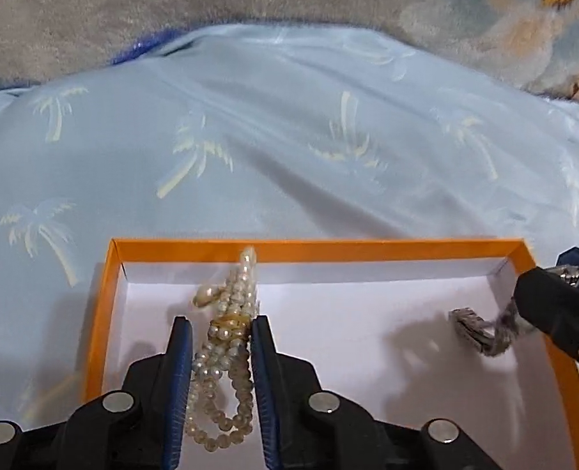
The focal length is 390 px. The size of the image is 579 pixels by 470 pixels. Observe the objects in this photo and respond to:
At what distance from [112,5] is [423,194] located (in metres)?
0.22

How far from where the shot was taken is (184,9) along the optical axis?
0.721ft

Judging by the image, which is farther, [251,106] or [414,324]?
[251,106]

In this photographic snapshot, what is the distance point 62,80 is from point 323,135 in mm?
178

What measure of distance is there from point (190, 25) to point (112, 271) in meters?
0.18

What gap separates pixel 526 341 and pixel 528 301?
8.2cm

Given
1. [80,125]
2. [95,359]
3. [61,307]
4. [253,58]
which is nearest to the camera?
[95,359]

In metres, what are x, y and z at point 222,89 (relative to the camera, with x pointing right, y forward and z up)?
(-0.037, 0.215, 0.085)

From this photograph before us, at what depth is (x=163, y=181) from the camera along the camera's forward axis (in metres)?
0.19

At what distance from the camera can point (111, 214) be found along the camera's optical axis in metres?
0.18

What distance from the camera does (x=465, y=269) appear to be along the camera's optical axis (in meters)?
0.19

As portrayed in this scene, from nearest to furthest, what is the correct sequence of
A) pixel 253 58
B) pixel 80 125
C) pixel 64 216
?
1. pixel 64 216
2. pixel 80 125
3. pixel 253 58

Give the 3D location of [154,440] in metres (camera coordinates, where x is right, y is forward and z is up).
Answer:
(-0.025, 0.068, -0.042)

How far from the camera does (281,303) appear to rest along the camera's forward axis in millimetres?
173

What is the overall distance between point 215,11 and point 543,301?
0.24m

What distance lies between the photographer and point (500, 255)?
0.625ft

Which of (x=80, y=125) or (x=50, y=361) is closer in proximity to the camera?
(x=50, y=361)

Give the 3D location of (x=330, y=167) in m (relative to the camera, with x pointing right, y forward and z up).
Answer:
(0.022, 0.202, 0.035)

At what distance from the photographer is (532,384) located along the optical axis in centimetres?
16.5

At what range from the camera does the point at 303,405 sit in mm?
80

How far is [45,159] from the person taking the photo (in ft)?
0.60

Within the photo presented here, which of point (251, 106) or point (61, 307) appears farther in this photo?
point (251, 106)

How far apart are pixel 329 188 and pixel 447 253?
0.07m
